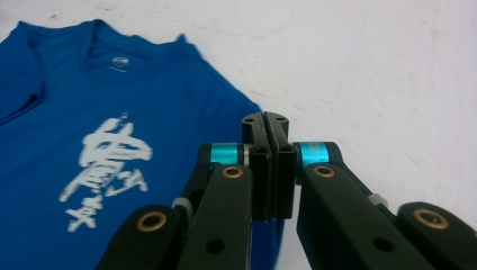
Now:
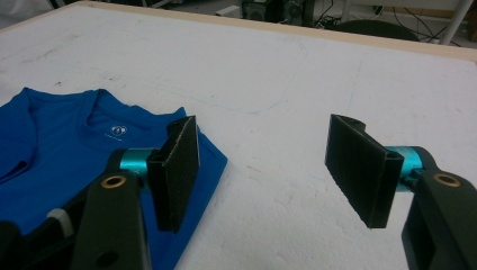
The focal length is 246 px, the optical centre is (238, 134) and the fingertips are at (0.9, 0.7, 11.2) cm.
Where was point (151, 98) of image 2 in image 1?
[150, 27]
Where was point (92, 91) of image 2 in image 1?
[89, 22]
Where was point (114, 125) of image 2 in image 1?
[115, 56]
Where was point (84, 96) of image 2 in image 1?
[82, 28]
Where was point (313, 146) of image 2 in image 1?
[320, 70]
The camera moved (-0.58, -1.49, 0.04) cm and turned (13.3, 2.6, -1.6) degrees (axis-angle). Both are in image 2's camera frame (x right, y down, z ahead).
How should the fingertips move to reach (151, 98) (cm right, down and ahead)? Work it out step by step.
Same point in image 1: (150, 27)
Lens distortion: small
Without the rotation = (150, 27) rotated by (-13.3, -2.6, 1.6) degrees = (146, 86)
Shift in y = 86 - 98 = -12 px
Pixels from centre = 86 - 134 = -48 px
Depth = (focal length · move down - pixels from centre · move ahead) / shift = (246 · (-1.49) - (-48) · 0.04) / (-12) = (-366.54 - (-1.92)) / (-12) = -364.62 / (-12) = 30.4 cm
Right of the camera = (x - centre x) · depth / focal length = (151 - 238) · 30.4 / 246 = -10.8 cm
Down from the camera = (y - centre y) · depth / focal length = (98 - 134) · 30.4 / 246 = -4.4 cm
From the fingertips = (right, down, depth) - fingertips = (-10.8, -4.4, 30.4) - (0.9, 0.7, 11.2) = (-11.7, -5.1, 19.2) cm
If I closed now, would that point be between the fingertips? no
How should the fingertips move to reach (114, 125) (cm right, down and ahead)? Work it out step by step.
Same point in image 1: (115, 56)
Lens distortion: small
Without the rotation = (115, 56) rotated by (-13.3, -2.6, 1.6) degrees = (108, 111)
Shift in y = 111 - 125 = -14 px
Pixels from centre = 111 - 134 = -23 px
Depth = (focal length · move down - pixels from centre · move ahead) / shift = (246 · (-1.49) - (-23) · 0.04) / (-14) = (-366.54 - (-0.92)) / (-14) = -365.62 / (-14) = 26.1 cm
Right of the camera ≈ -13.3 cm
Down from the camera ≈ -1.0 cm
From the fingertips = (right, down, depth) - fingertips = (-13.3, -1.0, 26.1) - (0.9, 0.7, 11.2) = (-14.2, -1.7, 14.9) cm
If I closed now, would that point be between the fingertips? no
